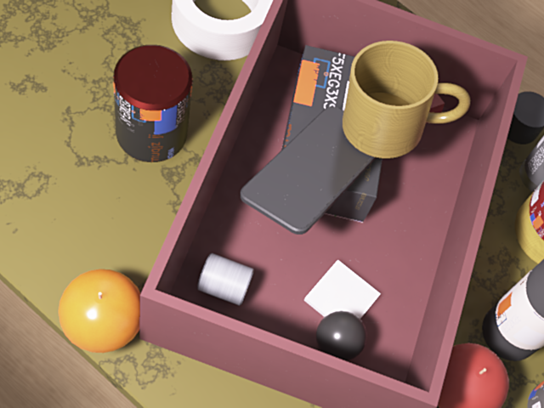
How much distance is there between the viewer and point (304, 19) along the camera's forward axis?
3.164 ft

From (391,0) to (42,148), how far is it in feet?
1.455

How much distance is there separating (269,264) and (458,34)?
0.301 meters

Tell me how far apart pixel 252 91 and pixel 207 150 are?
15.0 centimetres

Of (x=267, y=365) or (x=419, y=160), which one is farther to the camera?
(x=419, y=160)

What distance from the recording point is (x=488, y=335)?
0.888m

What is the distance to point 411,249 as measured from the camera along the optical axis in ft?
3.045

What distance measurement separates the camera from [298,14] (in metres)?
0.960

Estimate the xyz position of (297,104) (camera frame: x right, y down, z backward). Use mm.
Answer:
(26, -100, -914)

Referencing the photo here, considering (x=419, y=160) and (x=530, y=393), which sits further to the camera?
(x=419, y=160)

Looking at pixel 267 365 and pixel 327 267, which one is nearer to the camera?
pixel 267 365

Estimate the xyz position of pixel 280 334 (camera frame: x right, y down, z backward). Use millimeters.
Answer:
(9, 126, -870)

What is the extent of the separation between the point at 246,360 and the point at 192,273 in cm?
12.3

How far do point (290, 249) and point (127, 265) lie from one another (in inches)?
6.35

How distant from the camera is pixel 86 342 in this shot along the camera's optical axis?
798mm

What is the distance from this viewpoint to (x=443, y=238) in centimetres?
93.8

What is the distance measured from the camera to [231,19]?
3.373 ft

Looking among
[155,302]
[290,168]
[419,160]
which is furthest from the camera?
[419,160]

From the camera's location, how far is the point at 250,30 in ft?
3.169

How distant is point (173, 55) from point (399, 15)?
0.232m

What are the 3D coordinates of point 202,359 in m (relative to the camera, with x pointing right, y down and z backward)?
(-0.064, 0.145, -0.843)

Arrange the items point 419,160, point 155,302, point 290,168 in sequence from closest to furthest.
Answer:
point 155,302 → point 290,168 → point 419,160

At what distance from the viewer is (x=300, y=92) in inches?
36.26
